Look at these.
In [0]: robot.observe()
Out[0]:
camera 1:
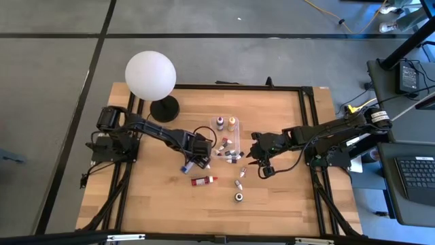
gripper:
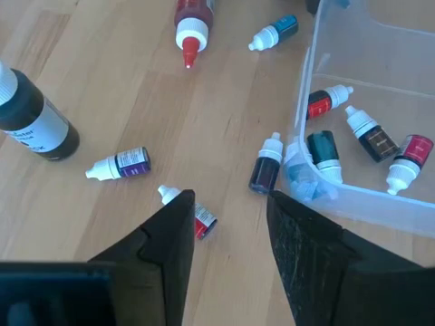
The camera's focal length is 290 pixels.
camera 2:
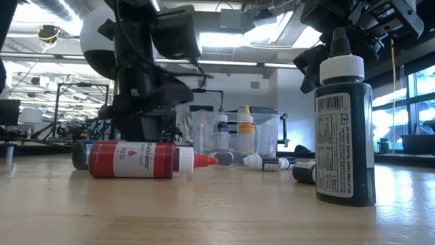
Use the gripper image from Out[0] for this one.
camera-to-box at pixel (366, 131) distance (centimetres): 23
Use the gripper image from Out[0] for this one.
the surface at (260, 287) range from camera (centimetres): 20
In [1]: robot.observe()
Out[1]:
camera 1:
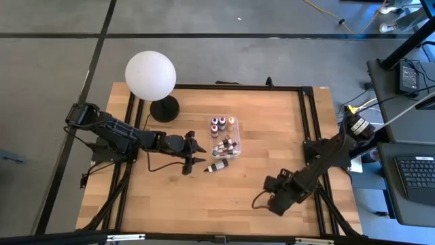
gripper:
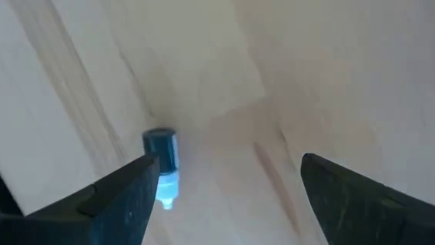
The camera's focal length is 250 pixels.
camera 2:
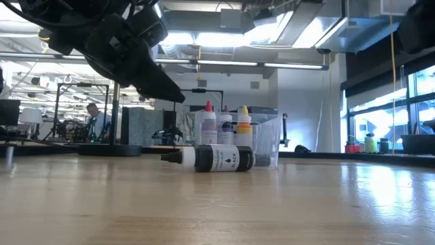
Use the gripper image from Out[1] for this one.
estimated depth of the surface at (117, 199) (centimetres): 6
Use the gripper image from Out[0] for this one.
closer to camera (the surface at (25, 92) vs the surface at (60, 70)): surface at (25, 92)
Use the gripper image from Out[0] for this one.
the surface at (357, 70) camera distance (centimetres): 26
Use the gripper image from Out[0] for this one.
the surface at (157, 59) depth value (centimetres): 27
